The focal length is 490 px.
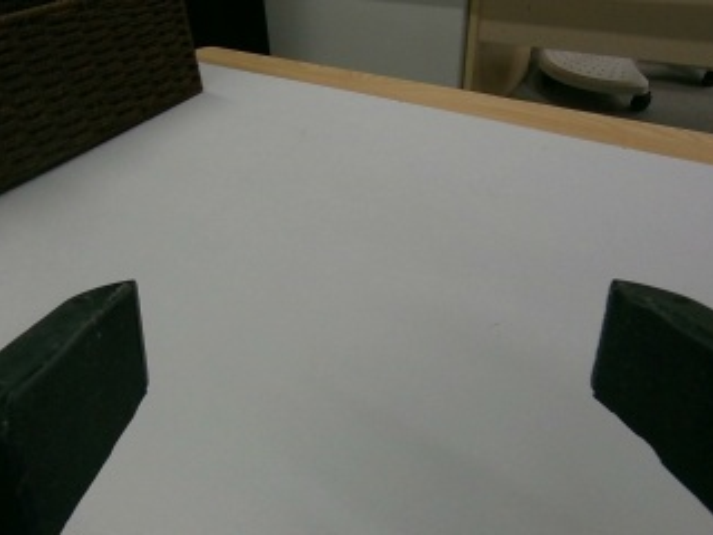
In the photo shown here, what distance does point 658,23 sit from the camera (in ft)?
3.859

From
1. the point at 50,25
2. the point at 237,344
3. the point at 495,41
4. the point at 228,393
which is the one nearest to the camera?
the point at 228,393

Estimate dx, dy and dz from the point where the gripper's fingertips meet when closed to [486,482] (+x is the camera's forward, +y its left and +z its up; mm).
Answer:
(88, -51, -81)

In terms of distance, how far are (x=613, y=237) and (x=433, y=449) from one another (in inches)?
7.31

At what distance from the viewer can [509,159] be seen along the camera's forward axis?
1.259 ft

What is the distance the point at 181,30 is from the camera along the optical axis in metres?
0.480

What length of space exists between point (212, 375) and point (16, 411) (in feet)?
0.641

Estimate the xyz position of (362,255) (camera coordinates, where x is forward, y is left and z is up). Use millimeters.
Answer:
(310, -3, 8)

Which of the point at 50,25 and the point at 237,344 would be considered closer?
the point at 237,344

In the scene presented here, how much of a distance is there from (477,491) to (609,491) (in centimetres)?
5.0

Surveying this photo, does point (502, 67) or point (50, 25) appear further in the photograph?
point (502, 67)

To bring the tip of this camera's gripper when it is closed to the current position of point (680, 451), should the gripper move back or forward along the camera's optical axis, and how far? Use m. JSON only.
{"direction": "back", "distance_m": 0.033}

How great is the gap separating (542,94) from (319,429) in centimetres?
184.8

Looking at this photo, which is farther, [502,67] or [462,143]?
[502,67]

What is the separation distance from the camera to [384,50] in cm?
153.5

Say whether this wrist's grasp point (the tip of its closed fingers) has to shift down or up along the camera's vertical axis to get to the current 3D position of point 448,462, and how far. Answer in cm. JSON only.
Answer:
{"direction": "down", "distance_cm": 7.6}

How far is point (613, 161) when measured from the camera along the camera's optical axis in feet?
1.221

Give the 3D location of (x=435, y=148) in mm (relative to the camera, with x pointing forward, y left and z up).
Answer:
(406, -65, 99)

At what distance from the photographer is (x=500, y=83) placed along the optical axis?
169.7 cm

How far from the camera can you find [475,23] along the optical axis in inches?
54.76

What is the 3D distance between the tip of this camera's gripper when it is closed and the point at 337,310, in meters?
0.165

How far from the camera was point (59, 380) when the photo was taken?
0.065 m

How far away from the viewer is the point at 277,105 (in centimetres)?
49.0

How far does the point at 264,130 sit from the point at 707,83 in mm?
1911

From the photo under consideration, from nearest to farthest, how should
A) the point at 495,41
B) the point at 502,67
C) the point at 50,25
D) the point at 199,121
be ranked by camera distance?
the point at 50,25, the point at 199,121, the point at 495,41, the point at 502,67

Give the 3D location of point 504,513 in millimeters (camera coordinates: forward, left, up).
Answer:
(191, -57, -96)

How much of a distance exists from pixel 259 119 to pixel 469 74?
1.170 m
